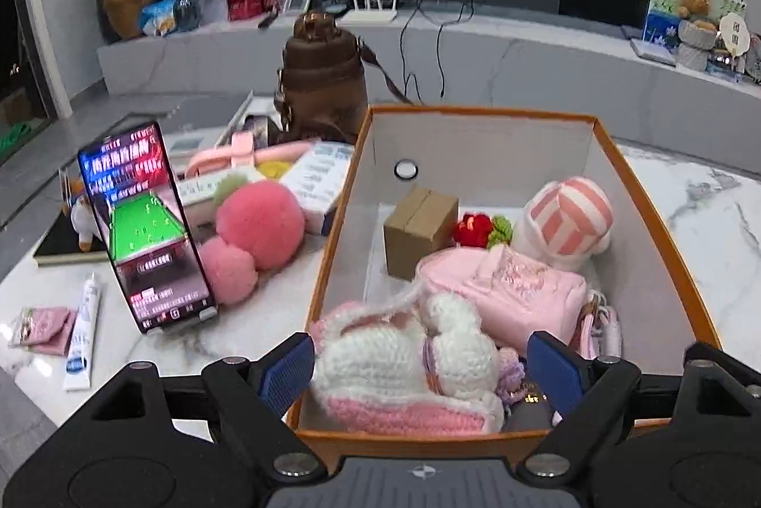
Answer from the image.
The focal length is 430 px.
Query: Of the statements the brown bottle near (x=321, y=84) is nearer or the tube near (x=85, y=337) is nearer, regarding closeness to the lens, which one is an error?
A. the tube is nearer
B. the brown bottle is nearer
Result: B.
Query: If this photo were mirrored by mistake, on which side of the tube near (x=85, y=337) would the brown bottle near (x=321, y=84) appear, right or left?
A. right
B. left
Result: B.
Query: Suppose the robot is aiming for the brown bottle near (x=321, y=84) but is positioned above the pink-striped plush near (x=570, y=222) by mistake. To fix this, should it move left or right?
A. left
B. right
Result: A.
Query: Which thirds line could the lit phone near (x=146, y=227) reach without crossing the centre of the frame: left or right?
A. left
B. right
Result: A.
Query: Counting objects from the left edge of the photo, would the pink pouch near (x=501, y=291) be counted before the tube near (x=85, y=337)?
A. no
B. yes
Result: A.
Query: For someone looking through this camera's viewfinder, is the lit phone near (x=146, y=227) on their right or left?
A. right
B. left
Result: B.
